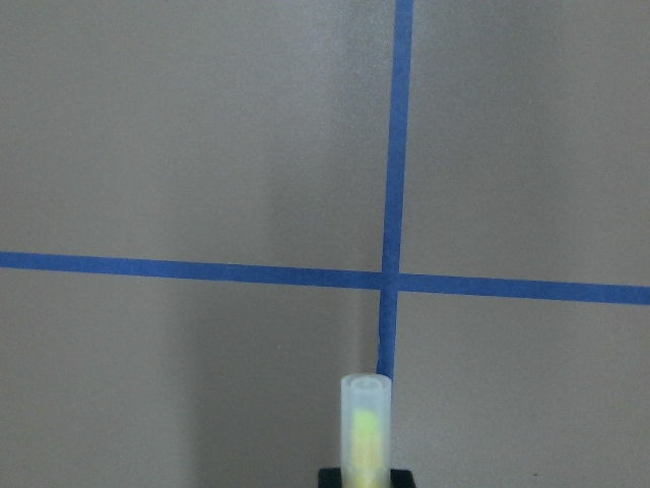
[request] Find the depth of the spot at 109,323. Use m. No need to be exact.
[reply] roughly 0.28 m
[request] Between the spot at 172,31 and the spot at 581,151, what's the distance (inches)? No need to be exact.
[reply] roughly 10 in
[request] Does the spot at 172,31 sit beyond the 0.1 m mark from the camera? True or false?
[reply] true
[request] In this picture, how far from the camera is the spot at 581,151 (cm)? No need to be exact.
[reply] roughly 26 cm
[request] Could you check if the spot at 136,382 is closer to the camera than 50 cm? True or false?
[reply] true
